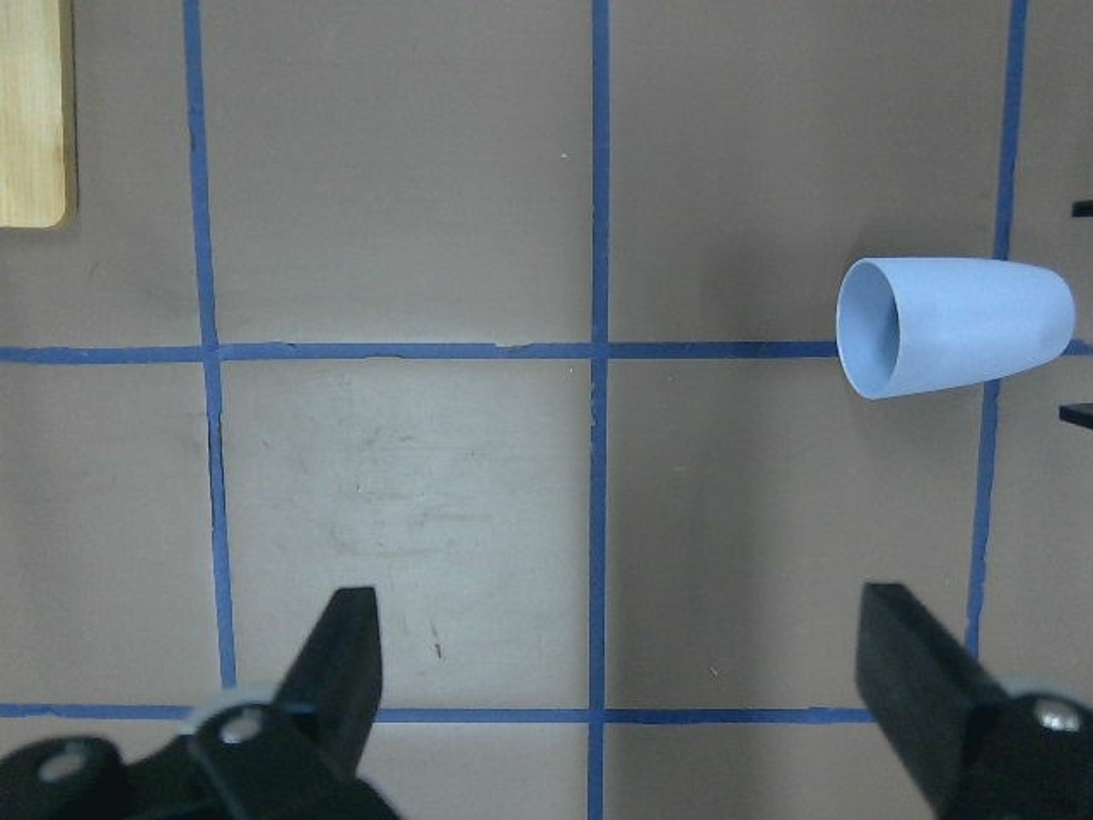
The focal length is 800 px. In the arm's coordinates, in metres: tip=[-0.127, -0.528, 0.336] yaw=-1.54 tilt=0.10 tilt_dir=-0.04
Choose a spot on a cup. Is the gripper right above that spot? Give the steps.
Cup: pixel (924, 325)
Going straight down, the gripper lands at: (588, 411)
Offset right in the image: about 0.171 m
Offset up in the image: about 0.052 m
Image right, in the arm's axes = (cos(yaw), sin(yaw)) = (cos(-1.54), sin(-1.54)) = (0.031, -1.000)
Image up, in the arm's axes = (-sin(yaw), cos(yaw)) = (1.000, 0.031)
Move = offset right * image right + offset up * image up = 0.171 * (0.031, -1.000) + 0.052 * (1.000, 0.031) = (0.057, -0.169) m
New position = tip + move = (-0.127, -0.528) + (0.057, -0.169) = (-0.070, -0.697) m
Distance to move = sqrt(0.057^2 + (-0.169)^2) = 0.178 m
Lined up (within 0.02 m)? 0.178 >= 0.02, so no
